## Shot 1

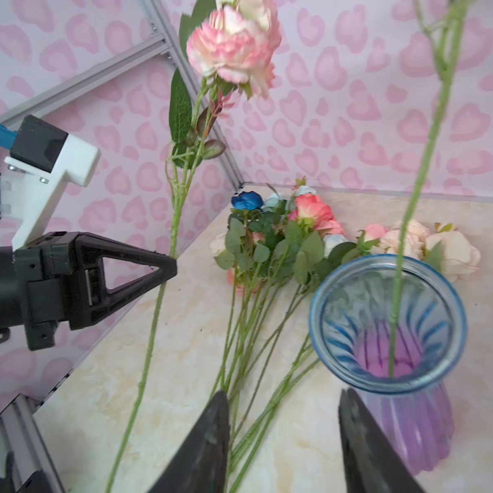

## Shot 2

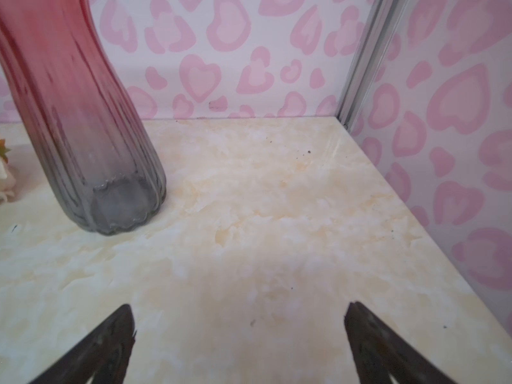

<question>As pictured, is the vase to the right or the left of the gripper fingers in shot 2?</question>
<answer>Left</answer>
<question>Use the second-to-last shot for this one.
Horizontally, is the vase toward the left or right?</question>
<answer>Right</answer>
